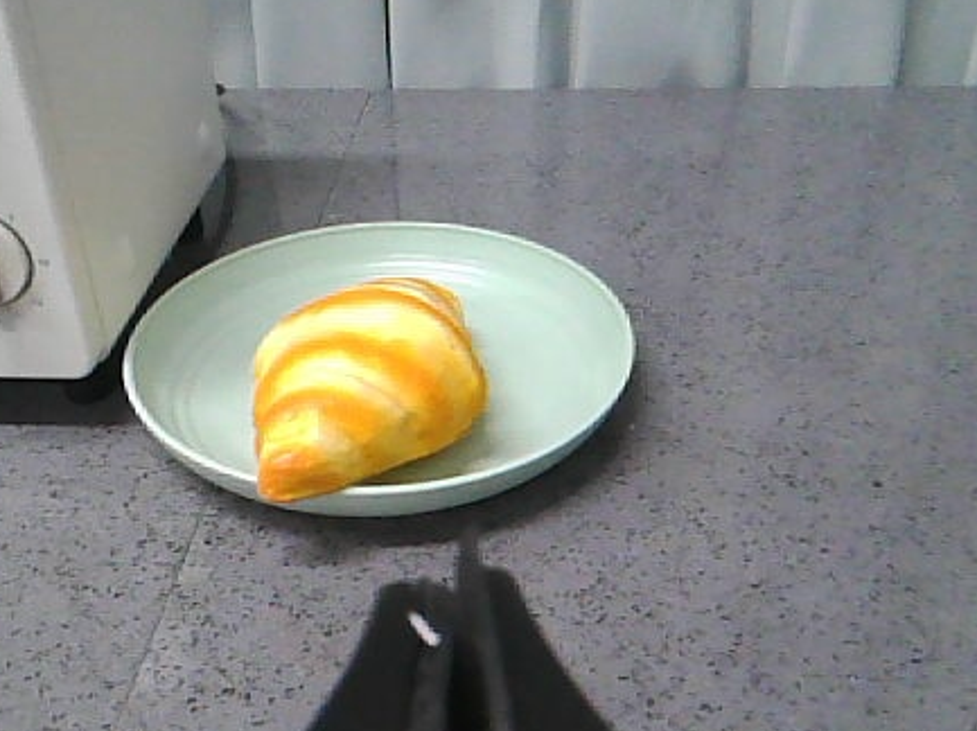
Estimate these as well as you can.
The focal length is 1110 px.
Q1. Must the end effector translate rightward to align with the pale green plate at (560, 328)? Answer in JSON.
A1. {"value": true}

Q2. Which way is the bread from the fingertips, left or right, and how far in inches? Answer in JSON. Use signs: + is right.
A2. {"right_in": -0.9}

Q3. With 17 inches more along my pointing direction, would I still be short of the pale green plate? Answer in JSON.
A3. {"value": false}

